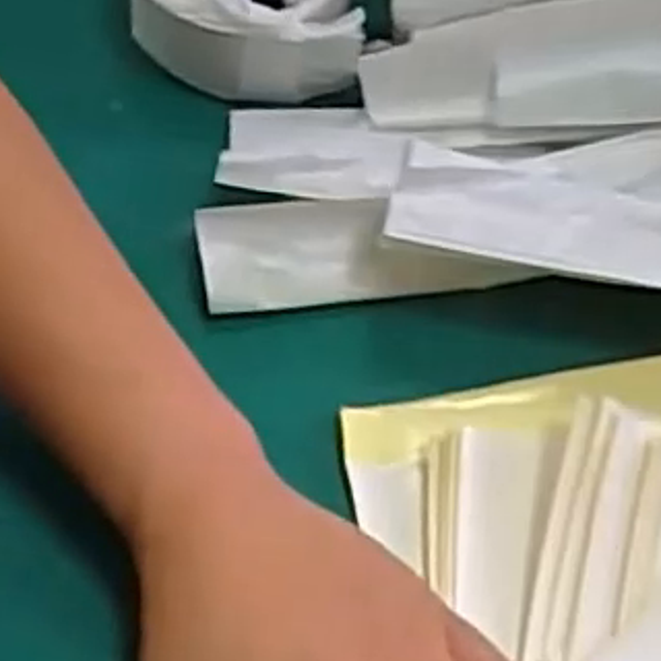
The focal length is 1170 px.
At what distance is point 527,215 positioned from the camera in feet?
1.341

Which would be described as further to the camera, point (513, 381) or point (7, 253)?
point (513, 381)

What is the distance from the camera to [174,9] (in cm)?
46.7

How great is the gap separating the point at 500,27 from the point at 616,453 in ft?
0.563

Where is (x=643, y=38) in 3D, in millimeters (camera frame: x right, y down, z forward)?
(113, -108, 449)

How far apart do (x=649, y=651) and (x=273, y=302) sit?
0.169 metres

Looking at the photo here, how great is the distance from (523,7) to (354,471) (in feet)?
0.632

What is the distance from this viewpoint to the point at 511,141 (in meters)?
0.451

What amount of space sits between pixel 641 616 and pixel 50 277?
208mm

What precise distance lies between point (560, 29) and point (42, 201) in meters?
0.217

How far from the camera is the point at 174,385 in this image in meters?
0.351

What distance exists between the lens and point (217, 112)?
19.03 inches

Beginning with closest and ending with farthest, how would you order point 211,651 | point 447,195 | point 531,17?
point 211,651 → point 447,195 → point 531,17

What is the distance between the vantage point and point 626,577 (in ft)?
1.248

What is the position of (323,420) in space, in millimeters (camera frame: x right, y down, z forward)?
(-3, 31, 413)

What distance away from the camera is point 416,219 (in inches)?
16.00

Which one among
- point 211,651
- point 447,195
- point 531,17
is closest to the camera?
point 211,651

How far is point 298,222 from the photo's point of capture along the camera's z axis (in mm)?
425

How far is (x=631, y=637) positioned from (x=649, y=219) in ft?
0.458

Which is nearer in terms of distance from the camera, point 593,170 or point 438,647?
point 438,647

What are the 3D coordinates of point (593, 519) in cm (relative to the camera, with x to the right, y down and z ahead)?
(8.2, 6.0, 38.6)

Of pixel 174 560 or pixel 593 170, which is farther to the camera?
pixel 593 170

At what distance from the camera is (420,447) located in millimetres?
405
